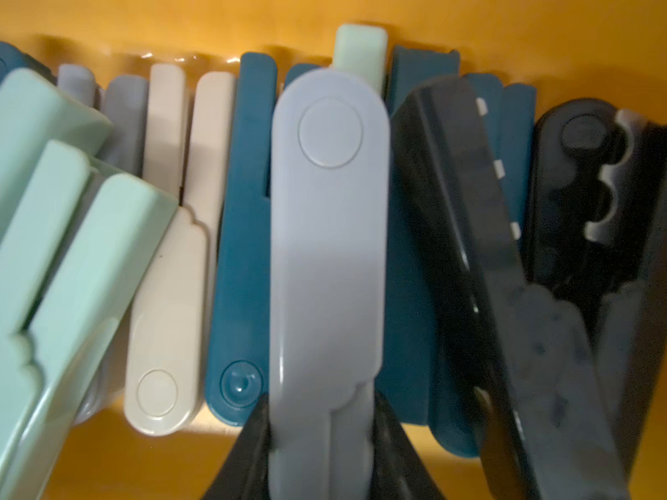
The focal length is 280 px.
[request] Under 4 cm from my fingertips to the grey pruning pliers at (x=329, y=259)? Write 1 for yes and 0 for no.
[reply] 0
